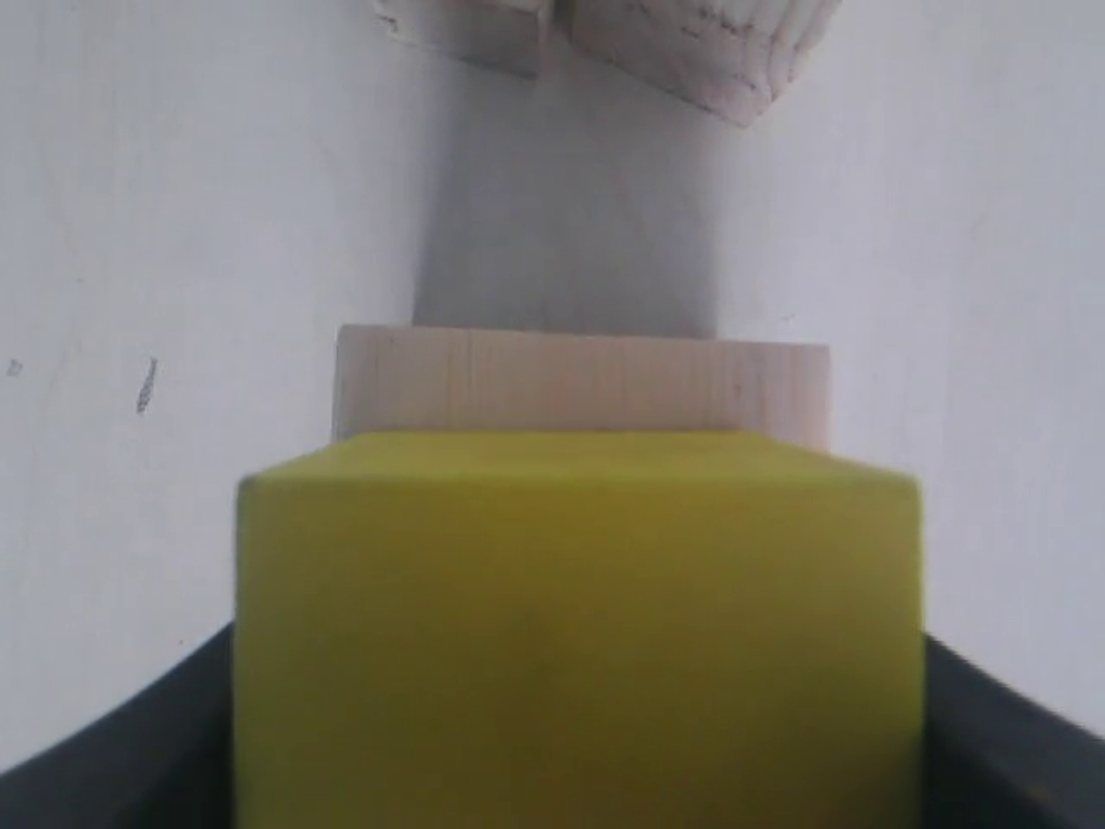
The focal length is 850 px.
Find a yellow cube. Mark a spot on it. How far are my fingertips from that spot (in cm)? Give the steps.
Where the fingertips would meet: at (560, 618), depth: about 12.0 cm
Yellow cube: at (511, 631), depth: about 6.7 cm
Forward = object depth - fingertip depth = 6.7 - 12.0 = -5.3 cm
Right of the fingertips: about -0.5 cm
Down from the fingertips: about -1.4 cm
Distance = sqrt(forward^2 + right^2 + down^2) = sqrt((-5.3)^2 + (-0.5)^2 + (-1.4)^2) = 5.5 cm
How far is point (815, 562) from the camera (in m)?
0.070
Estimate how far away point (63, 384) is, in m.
0.212
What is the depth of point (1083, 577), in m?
0.220
